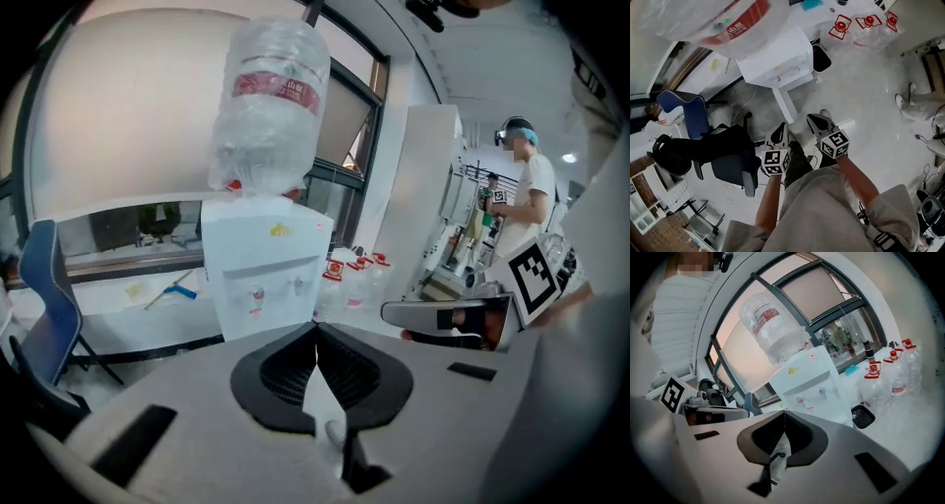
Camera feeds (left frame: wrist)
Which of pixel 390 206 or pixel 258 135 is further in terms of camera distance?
pixel 390 206

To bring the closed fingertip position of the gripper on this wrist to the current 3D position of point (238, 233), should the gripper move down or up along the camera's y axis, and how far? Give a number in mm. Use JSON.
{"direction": "up", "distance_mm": 83}

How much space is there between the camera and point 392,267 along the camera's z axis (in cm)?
111.6

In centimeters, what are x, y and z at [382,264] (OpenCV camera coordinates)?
(52.8, 10.5, 107.6)

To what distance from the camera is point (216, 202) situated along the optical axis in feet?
0.885

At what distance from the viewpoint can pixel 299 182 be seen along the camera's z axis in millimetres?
398

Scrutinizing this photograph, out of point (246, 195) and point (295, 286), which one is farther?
point (295, 286)

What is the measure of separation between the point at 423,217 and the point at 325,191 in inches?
34.92

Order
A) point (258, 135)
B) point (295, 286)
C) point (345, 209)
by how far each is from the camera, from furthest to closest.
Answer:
point (345, 209), point (295, 286), point (258, 135)

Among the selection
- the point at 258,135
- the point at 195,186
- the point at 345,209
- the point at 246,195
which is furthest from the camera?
the point at 345,209

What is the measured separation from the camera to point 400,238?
44.07 inches

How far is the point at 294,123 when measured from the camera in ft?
0.806

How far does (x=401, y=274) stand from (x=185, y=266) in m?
1.559

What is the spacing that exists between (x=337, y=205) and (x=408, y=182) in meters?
0.716

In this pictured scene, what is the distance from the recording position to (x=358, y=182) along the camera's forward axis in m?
1.239

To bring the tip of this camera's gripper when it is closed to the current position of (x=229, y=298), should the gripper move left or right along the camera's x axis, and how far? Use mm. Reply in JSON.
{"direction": "left", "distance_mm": 191}

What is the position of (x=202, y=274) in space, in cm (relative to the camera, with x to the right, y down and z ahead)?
(-63.7, 13.5, 72.8)

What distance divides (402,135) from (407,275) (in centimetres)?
117.9

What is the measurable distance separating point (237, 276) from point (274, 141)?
0.957 feet

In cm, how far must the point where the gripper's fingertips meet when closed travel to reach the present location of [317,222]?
26.0

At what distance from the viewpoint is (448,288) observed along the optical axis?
142.7 cm

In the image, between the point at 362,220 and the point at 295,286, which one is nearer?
the point at 295,286

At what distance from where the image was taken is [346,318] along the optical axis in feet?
3.562

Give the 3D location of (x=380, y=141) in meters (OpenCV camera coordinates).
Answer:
(0.614, -1.008, 1.115)

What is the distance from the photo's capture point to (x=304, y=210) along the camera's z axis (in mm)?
354

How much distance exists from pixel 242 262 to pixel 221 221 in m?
0.086

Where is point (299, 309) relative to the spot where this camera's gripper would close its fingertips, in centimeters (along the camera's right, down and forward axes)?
(-5.7, 15.4, 38.7)
